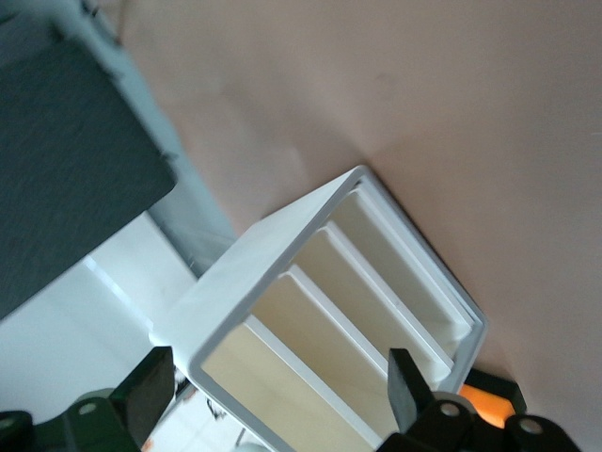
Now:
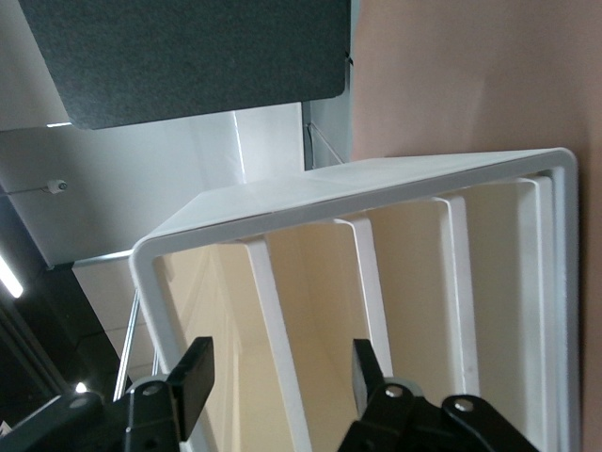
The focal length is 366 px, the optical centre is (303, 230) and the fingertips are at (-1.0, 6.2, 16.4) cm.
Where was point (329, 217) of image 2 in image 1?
[275, 277]
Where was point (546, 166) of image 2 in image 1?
[356, 179]
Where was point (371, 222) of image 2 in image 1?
[297, 264]
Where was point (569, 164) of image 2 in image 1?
[365, 171]
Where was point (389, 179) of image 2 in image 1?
[289, 236]
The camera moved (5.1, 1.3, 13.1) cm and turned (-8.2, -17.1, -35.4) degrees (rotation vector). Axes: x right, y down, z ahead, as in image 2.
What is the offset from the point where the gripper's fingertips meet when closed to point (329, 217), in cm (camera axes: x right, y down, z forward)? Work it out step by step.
Match in image 1: (275, 277)
Lens distortion: small
Corrected for the turn = (275, 277) rotated by (8.2, 17.1, 35.4) degrees = (372, 236)
Disparity in x = 372 - 329 = 43 px
Pixels from centre = 372 - 303 = 69 px
Depth = (focal length * move right - pixels from centre * move ahead) / disparity = (366 * 5.1 - 69 * 13.1) / 43 = (1866.6 - 903.9) / 43 = 962.7 / 43 = 22.4 cm
Right of the camera = (x - centre x) * depth / focal length = (329 - 303) * 22.4 / 366 = 1.6 cm
Down from the camera = (y - centre y) * depth / focal length = (217 - 230) * 22.4 / 366 = -0.8 cm
Offset = (right, down, depth) - fingertips = (1.6, -0.8, 22.4) - (-1.0, 6.2, 16.4) = (2.6, -7.0, 6.0) cm
If I closed now, would that point be between the fingertips? no
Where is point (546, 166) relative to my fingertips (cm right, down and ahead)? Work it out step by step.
Match in image 1: (356, 179)
Lens distortion: small
Corrected for the turn = (356, 179) rotated by (8.2, 17.1, 35.4) degrees = (512, 201)
Disparity in y = 201 - 166 = 35 px
Pixels from centre = 201 - 230 = -29 px
Depth = (focal length * move down - pixels from centre * move ahead) / disparity = (366 * 1.3 - (-29) * 13.1) / 35 = (475.8 - (-379.9)) / 35 = 855.7 / 35 = 24.4 cm
Right of the camera = (x - centre x) * depth / focal length = (546 - 303) * 24.4 / 366 = 16.2 cm
Down from the camera = (y - centre y) * depth / focal length = (166 - 230) * 24.4 / 366 = -4.3 cm
Offset = (right, down, depth) - fingertips = (16.2, -4.3, 24.4) - (-1.0, 6.2, 16.4) = (17.2, -10.5, 8.0) cm
If I closed now, would that point be between the fingertips? no
